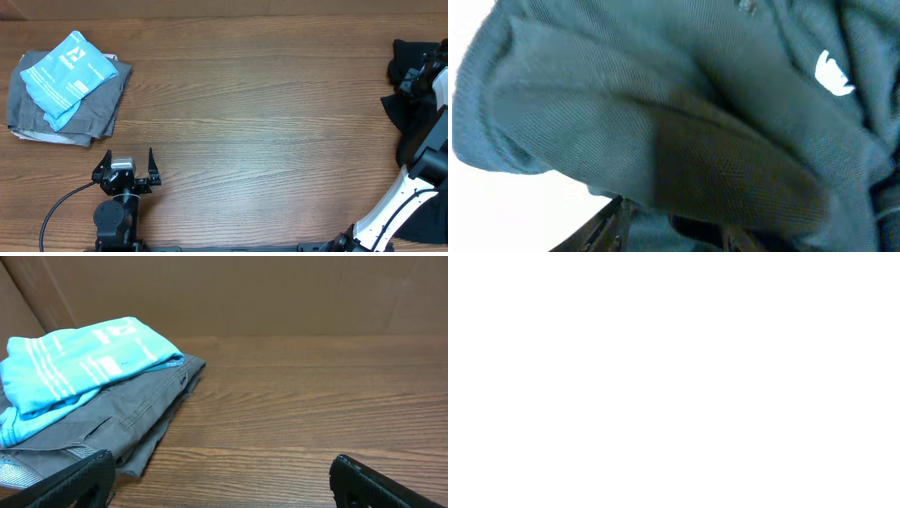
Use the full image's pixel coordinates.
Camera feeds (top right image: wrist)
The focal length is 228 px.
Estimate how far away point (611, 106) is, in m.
0.084
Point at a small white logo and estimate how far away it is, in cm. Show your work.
Position in the image: (833, 73)
Opposite edges: (818, 59), (843, 95)
Span in pixels = √((843 − 818)² + (95 − 59)²) = 44 px
Actual span ≈ 1.9 cm
Depth = focal length × actual span / span in pixels = 228 × 1.9 / 44 = 9.8 cm
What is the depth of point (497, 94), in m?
0.085
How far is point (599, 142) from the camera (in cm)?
8.1
